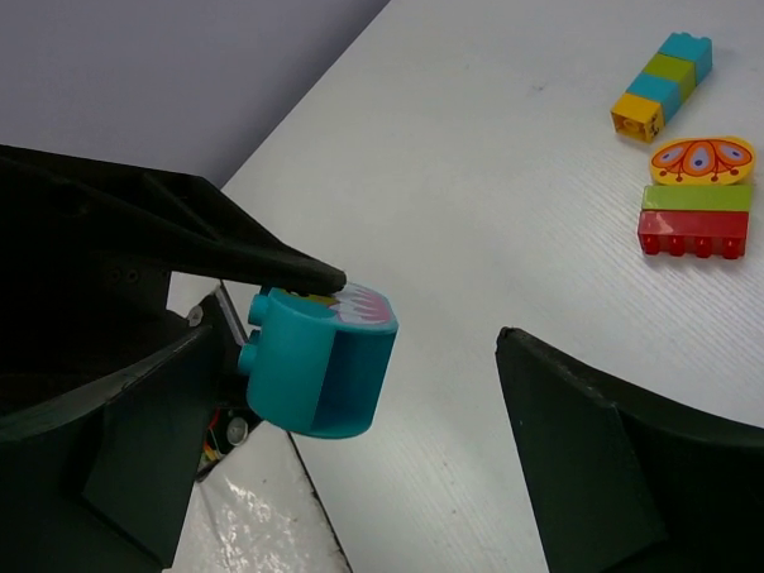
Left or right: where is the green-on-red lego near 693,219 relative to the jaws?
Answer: right
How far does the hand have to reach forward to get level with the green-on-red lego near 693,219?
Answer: 16.5 cm
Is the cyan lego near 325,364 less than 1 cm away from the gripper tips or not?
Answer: no
